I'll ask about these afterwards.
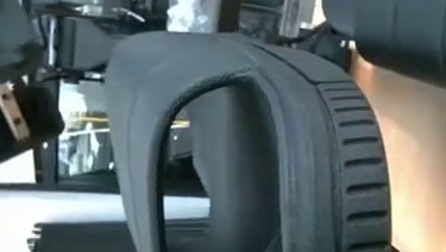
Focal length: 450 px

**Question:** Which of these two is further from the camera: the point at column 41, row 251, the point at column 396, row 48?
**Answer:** the point at column 41, row 251

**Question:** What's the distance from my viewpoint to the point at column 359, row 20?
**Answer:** approximately 0.18 meters

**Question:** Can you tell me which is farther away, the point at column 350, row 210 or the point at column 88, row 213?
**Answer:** the point at column 88, row 213

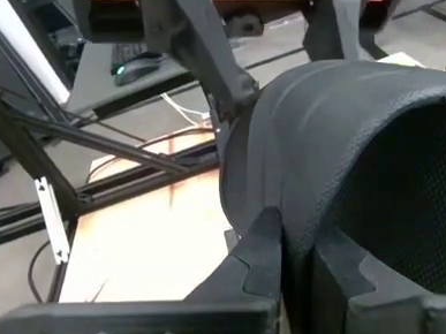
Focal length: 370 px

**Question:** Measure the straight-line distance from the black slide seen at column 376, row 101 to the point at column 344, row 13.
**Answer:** approximately 0.11 meters

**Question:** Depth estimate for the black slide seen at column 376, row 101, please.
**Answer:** approximately 0.08 meters

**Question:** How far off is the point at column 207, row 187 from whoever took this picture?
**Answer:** approximately 0.71 meters

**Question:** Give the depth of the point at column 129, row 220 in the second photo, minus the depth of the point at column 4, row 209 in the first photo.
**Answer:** -3.07 meters

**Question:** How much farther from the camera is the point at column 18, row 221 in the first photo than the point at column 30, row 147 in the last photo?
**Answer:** 3.04 meters

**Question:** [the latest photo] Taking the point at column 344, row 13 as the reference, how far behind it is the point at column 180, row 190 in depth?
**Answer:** approximately 0.56 meters

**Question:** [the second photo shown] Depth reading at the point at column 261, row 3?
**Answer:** approximately 0.19 meters

